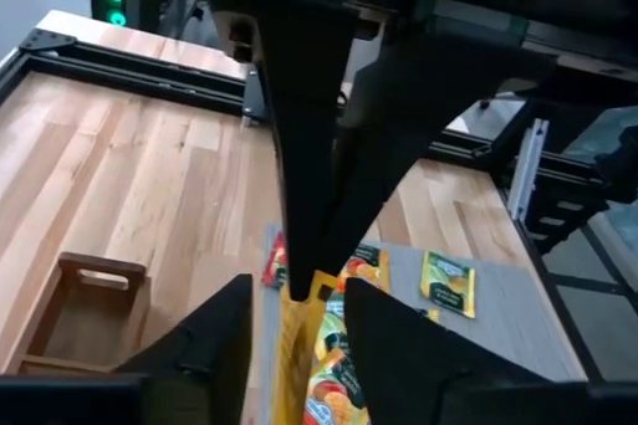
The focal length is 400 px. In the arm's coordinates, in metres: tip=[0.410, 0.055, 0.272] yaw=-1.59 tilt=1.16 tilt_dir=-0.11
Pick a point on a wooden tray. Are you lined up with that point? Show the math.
Wooden tray: at (88, 324)
Where the gripper would land if lowered vertically: (296, 321)
Error right in the image ~ -0.122 m
Error up in the image ~ 0.126 m
Image right, in the arm's axes = (cos(yaw), sin(yaw)) = (cos(-1.59), sin(-1.59)) = (-0.019, -1.000)
Image up, in the arm's axes = (-sin(yaw), cos(yaw)) = (1.000, -0.019)
Move = error right * image right + error up * image up = -0.122 * (-0.019, -1.000) + 0.126 * (1.000, -0.019) = (0.128, 0.120) m
Target = tip + move = (0.410, 0.055) + (0.128, 0.120) = (0.538, 0.175) m
Length of the move = sqrt(0.128**2 + 0.120**2) = 0.175 m
Lined up (within 0.02 m)? 0.175 >= 0.02, so no
